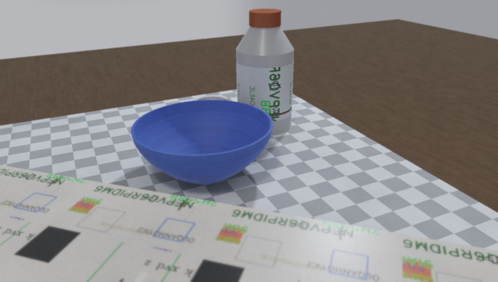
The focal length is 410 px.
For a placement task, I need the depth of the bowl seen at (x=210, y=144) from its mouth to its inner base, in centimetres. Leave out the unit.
4.0
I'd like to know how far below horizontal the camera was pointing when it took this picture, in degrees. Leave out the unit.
25
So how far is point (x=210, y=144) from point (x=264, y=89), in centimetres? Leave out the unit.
7.3
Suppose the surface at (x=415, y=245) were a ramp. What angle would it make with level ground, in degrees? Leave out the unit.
0
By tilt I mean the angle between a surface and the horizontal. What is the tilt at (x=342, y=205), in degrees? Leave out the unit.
0
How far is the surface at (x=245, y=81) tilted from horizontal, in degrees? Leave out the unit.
90
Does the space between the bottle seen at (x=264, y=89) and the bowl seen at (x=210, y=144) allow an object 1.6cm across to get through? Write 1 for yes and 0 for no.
1
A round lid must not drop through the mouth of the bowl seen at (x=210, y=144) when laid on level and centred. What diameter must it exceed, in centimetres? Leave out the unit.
10.7
